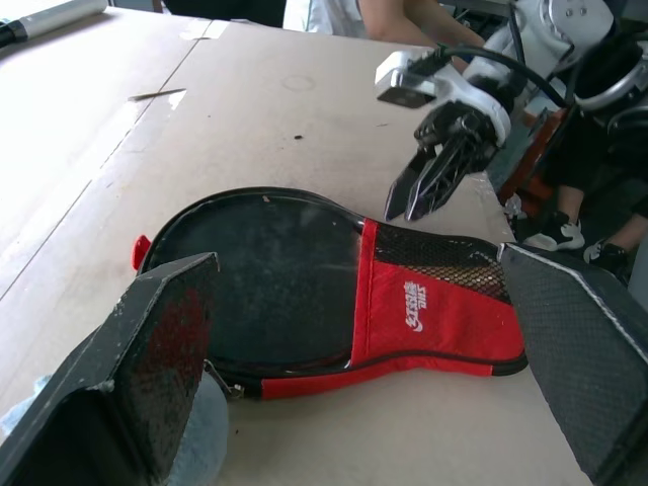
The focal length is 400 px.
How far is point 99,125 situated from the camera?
0.392 m

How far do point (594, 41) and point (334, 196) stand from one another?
230mm

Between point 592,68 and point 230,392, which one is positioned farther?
point 592,68

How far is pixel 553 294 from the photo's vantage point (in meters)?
0.078

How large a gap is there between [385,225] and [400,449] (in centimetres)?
16.2

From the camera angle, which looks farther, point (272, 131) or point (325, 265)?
point (272, 131)

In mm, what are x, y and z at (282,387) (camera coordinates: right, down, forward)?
(-23, 80, 224)

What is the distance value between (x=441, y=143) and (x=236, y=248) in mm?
172

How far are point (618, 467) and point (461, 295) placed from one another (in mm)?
222

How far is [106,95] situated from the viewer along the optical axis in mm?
433

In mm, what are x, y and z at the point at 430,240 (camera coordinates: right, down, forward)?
(83, -3, 309)

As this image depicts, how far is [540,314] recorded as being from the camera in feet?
0.270

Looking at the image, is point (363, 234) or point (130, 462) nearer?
point (130, 462)

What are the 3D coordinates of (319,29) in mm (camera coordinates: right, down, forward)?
(-10, -512, 943)

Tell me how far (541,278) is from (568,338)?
1.5 centimetres

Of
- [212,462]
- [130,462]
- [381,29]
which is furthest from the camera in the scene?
[381,29]

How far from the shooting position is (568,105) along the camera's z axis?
12.68 inches

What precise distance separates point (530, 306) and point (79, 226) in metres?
0.303

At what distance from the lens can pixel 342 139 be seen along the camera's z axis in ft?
1.394

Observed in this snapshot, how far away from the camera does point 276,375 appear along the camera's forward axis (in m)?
0.227

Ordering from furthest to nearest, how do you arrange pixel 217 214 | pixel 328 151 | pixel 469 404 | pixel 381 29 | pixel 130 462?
pixel 381 29 → pixel 328 151 → pixel 217 214 → pixel 469 404 → pixel 130 462

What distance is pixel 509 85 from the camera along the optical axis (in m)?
0.293

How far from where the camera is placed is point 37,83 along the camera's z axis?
434mm
